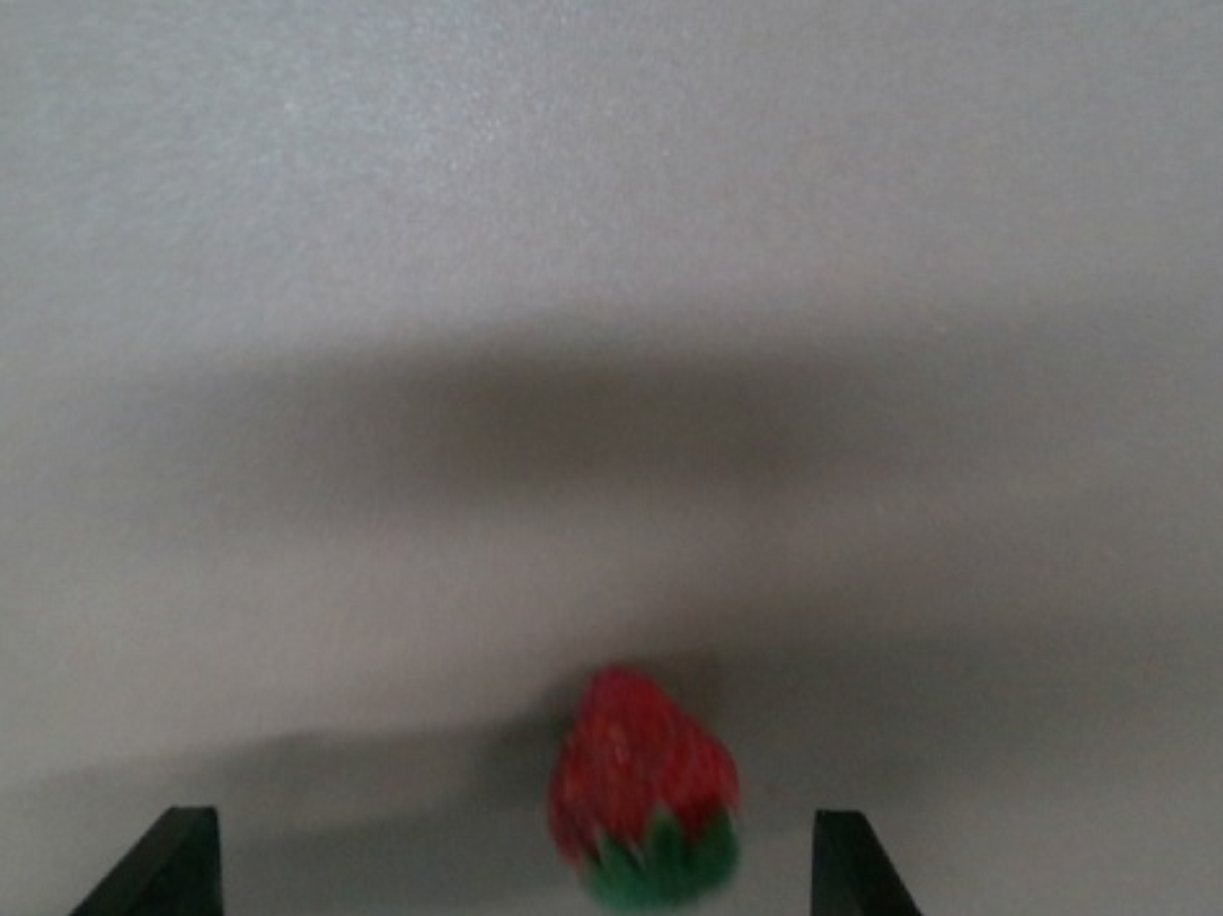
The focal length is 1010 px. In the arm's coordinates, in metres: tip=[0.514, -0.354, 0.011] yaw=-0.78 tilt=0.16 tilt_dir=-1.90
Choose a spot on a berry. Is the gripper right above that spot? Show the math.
Berry: pixel (642, 790)
Where the gripper would land: (518, 776)
Gap right in the image ≈ 0.021 m
Gap up in the image ≈ 0.008 m
Image right, in the arm's axes = (cos(yaw), sin(yaw)) = (cos(-0.78), sin(-0.78)) = (0.711, -0.703)
Image up, in the arm's axes = (-sin(yaw), cos(yaw)) = (0.703, 0.711)
Move = gap right * image right + gap up * image up = 0.021 * (0.711, -0.703) + 0.008 * (0.703, 0.711) = (0.021, -0.009) m
New position = tip + move = (0.514, -0.354) + (0.021, -0.009) = (0.535, -0.363) m
Length of the move = sqrt(0.021^2 + (-0.009)^2) = 0.023 m
Lined up (within 0.02 m)? 0.023 >= 0.02, so no
